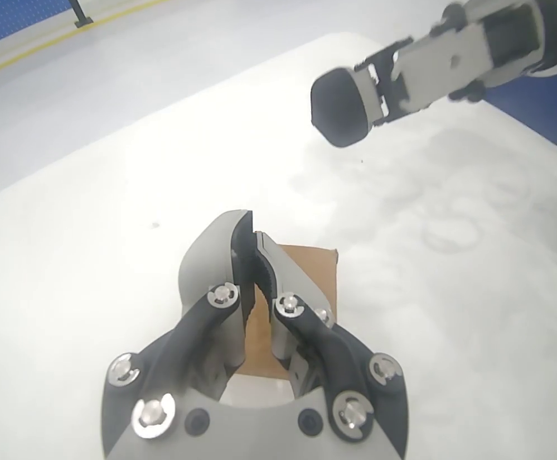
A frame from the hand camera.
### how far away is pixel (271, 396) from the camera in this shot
Approximately 20.6 centimetres.

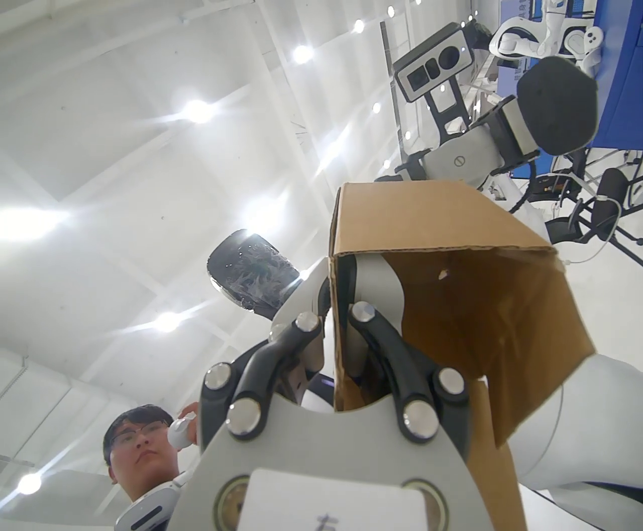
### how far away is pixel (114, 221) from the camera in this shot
Approximately 268.5 centimetres.

